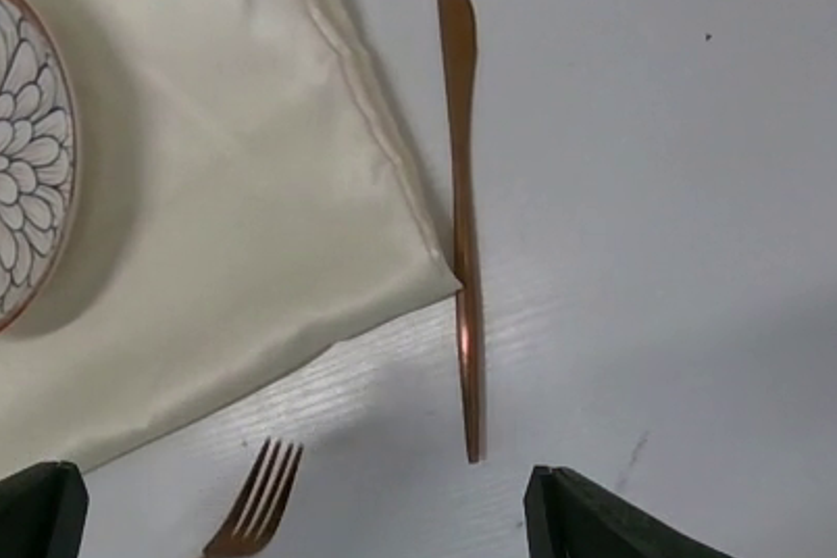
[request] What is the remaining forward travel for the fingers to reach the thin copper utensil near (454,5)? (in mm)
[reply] 265 millimeters
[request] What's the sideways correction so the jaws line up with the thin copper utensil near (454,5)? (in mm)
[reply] right: 56 millimeters
